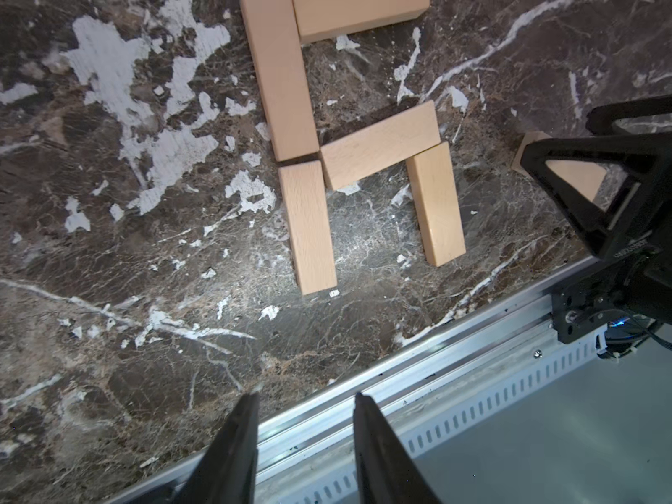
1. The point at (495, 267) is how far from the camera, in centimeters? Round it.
approximately 29 centimeters
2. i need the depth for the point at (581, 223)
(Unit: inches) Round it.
approximately 8 inches
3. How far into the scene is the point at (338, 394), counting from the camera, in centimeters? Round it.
approximately 27 centimeters
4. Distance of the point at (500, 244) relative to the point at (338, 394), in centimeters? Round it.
approximately 20 centimeters
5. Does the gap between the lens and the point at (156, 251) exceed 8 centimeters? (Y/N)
Y
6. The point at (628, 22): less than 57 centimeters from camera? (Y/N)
Y
